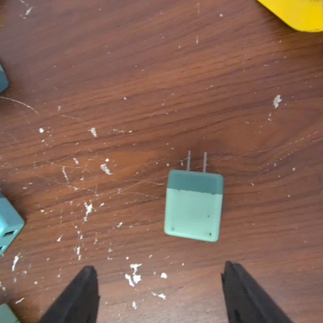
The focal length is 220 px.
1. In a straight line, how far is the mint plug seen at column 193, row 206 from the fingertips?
Close to 76 mm.
